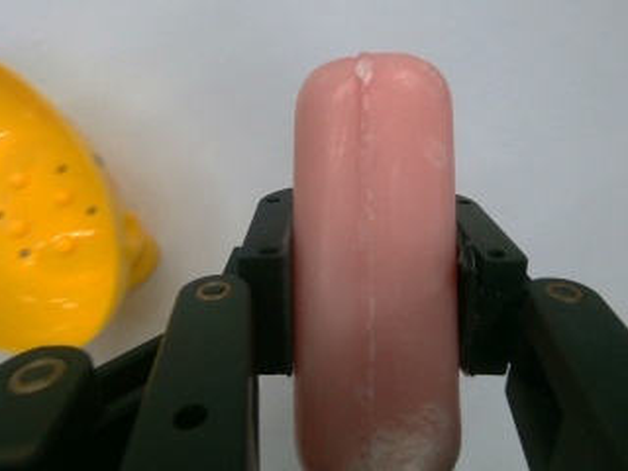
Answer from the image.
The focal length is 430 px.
Please verify whether the lens is less than 30 mm from point x=112, y=444.
no
What is the Euclidean distance between point x=112, y=444 and point x=595, y=101?
268 mm
how much further back is point x=140, y=322 compared to point x=0, y=199
28 mm
So how far is point x=140, y=322 from point x=71, y=230?
53 mm
